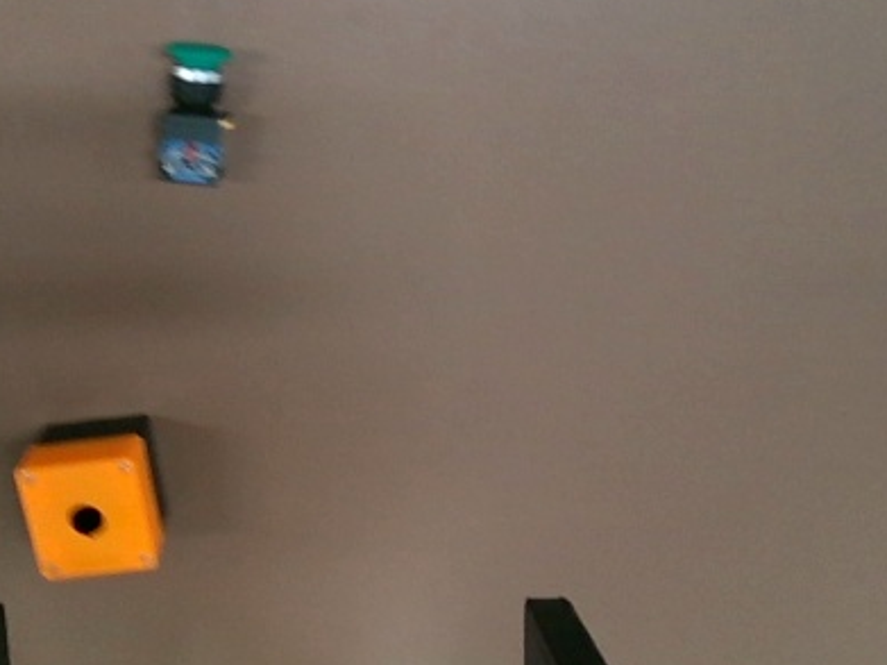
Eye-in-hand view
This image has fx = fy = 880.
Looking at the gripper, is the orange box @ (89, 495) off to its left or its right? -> left
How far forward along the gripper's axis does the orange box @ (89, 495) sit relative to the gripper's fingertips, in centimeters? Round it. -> 36
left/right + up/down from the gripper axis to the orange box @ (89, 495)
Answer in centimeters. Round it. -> 13 left; 10 down
